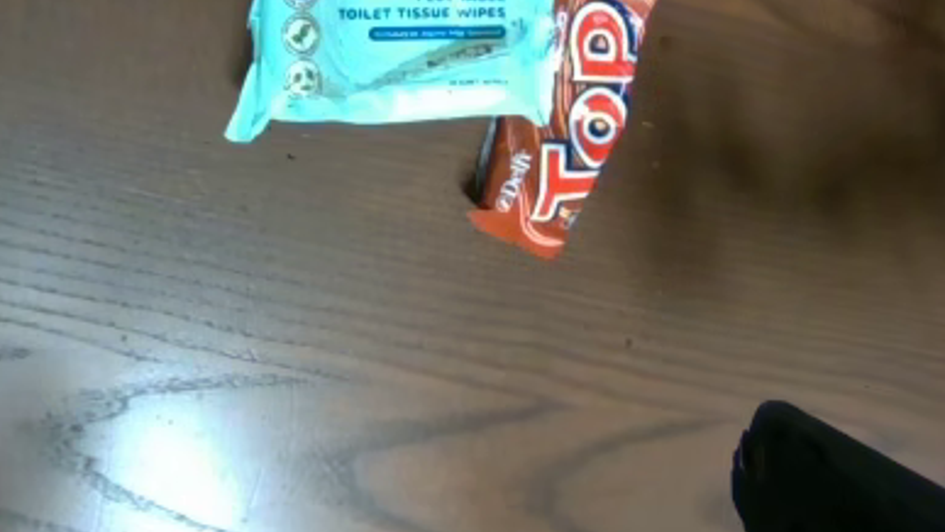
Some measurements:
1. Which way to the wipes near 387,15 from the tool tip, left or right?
My answer: right.
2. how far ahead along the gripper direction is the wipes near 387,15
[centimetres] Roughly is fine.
20 centimetres or so.
